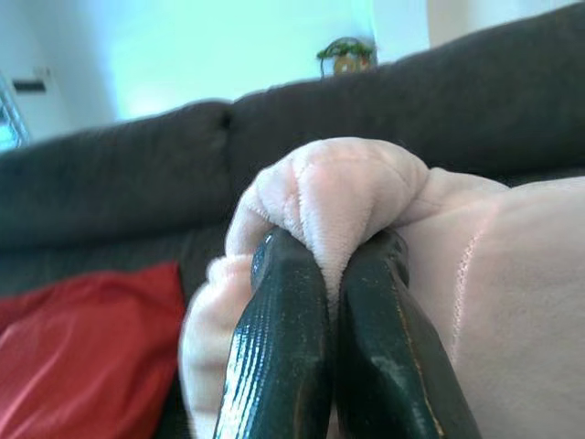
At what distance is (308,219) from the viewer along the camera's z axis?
77mm

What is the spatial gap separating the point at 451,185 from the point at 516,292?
0.131 feet

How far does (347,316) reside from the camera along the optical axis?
0.06 m

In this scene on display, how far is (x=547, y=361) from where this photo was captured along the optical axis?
7.7cm

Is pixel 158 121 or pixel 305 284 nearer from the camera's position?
pixel 305 284

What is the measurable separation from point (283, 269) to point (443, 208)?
62mm

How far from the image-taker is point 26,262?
806 mm

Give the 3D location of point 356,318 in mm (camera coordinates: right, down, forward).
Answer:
(10, 16, 60)

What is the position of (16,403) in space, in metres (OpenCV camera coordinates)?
(-0.416, 0.278, 0.551)

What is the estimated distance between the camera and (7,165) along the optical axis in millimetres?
793

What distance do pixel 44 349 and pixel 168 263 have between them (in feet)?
0.80

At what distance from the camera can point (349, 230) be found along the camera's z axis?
0.07 m

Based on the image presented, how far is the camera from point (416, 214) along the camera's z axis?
0.345 ft

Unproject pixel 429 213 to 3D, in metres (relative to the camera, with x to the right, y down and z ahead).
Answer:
(0.038, -0.001, 0.106)

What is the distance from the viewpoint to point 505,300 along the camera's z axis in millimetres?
83

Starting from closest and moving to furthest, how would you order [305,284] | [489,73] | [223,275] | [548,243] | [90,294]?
[305,284]
[548,243]
[223,275]
[489,73]
[90,294]

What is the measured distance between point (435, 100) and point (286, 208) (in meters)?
0.53

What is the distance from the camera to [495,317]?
8.2 centimetres

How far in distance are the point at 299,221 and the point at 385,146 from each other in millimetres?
36

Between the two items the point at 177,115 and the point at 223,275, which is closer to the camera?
the point at 223,275

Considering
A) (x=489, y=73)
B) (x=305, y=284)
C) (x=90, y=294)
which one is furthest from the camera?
(x=90, y=294)

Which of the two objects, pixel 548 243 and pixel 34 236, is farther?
pixel 34 236

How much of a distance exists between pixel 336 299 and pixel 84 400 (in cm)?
61.2
